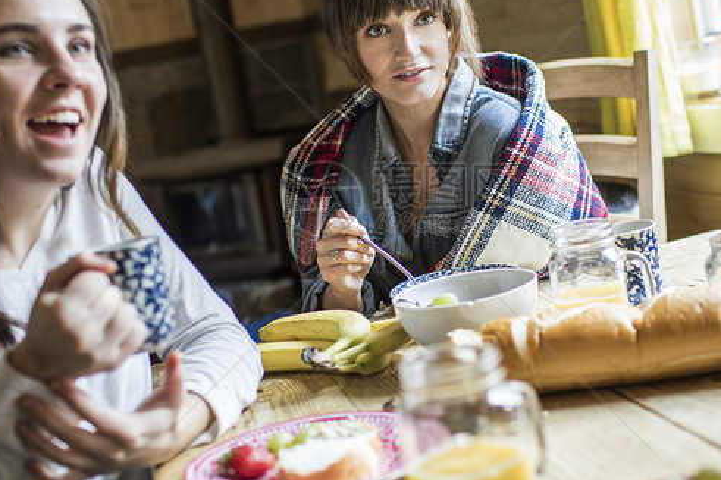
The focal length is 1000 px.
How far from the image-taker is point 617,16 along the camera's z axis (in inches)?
85.9

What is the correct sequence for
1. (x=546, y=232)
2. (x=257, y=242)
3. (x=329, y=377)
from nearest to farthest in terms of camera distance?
1. (x=329, y=377)
2. (x=546, y=232)
3. (x=257, y=242)

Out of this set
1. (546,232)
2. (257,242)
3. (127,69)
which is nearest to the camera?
(546,232)

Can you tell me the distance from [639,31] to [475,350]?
1.59 m

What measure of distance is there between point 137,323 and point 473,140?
0.95m

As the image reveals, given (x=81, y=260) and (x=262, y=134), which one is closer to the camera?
(x=81, y=260)

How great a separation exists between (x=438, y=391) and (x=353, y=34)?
1040 mm

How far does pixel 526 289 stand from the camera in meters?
1.01

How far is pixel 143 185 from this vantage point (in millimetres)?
4553

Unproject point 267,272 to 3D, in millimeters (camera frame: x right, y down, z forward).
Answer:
(-412, 143, 4510)

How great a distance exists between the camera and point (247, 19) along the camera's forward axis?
5408 millimetres

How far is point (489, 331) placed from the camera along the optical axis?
905 mm

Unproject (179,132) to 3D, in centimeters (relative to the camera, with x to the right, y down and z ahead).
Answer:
(-95, -57, 531)

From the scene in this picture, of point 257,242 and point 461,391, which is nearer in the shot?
point 461,391

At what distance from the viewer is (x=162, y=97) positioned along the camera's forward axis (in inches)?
210

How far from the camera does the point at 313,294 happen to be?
1.48 m

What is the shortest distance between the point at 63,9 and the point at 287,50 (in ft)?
15.0

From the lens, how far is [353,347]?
3.57ft

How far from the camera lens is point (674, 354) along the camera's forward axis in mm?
832

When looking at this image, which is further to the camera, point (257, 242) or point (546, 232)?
point (257, 242)

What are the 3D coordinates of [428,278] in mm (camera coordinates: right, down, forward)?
(78, 43, 1147)

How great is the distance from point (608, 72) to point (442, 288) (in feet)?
2.90

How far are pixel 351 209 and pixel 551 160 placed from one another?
0.34 metres
